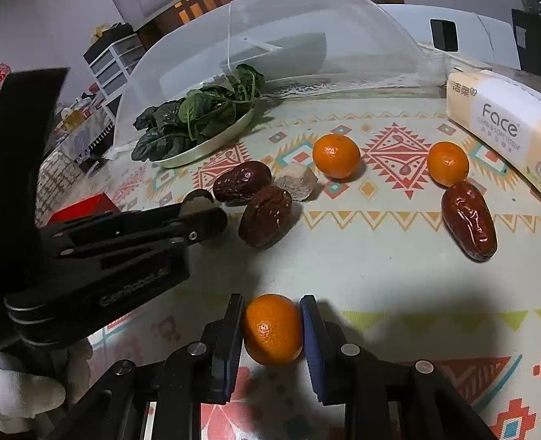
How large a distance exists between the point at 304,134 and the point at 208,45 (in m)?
0.347

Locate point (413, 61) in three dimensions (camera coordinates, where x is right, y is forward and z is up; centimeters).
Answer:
(17.2, 22.0, 19.7)

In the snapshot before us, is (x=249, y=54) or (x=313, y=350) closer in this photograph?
(x=313, y=350)

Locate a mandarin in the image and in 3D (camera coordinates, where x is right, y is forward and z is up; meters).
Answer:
[272,329], at (0.001, 0.096, -0.045)

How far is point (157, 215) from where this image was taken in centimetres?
16.4

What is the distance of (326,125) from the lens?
0.835ft

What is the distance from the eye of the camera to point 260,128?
30.2cm

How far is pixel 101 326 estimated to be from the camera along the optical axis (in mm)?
68

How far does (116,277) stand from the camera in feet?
0.237

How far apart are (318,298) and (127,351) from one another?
0.146 m

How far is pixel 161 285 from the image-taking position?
88 millimetres

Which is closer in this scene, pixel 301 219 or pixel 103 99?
pixel 301 219

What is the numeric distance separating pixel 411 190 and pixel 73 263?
202mm

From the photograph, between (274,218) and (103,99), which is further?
(103,99)

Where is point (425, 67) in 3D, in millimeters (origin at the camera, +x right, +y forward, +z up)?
(182, 212, 185)

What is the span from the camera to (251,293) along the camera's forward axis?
0.149 m

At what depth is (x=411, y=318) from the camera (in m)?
0.105

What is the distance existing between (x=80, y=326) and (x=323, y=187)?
7.06 inches
